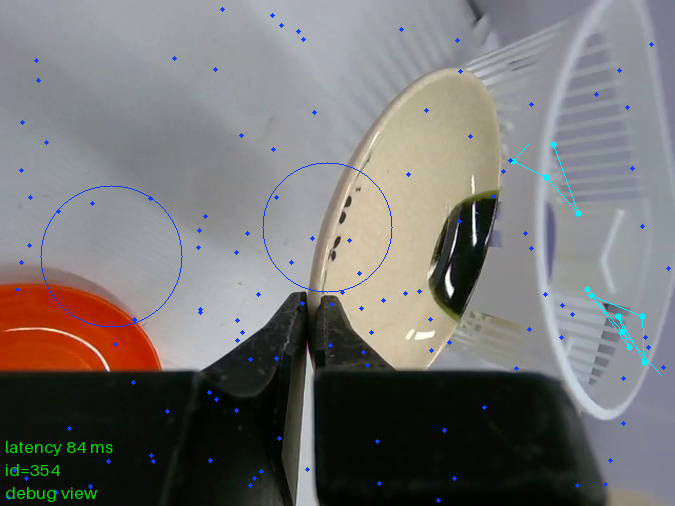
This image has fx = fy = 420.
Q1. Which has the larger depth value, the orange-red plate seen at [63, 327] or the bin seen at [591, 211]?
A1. The bin.

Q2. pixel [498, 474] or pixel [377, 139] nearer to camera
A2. Pixel [498, 474].

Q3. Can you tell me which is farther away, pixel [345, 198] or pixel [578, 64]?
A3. Pixel [578, 64].

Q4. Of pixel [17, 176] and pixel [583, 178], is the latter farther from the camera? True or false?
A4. True.

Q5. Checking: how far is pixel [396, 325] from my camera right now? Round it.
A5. 21cm.

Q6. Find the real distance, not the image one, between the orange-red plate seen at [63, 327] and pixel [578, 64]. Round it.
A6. 53cm.

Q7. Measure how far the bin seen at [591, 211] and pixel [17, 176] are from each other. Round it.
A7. 64cm.

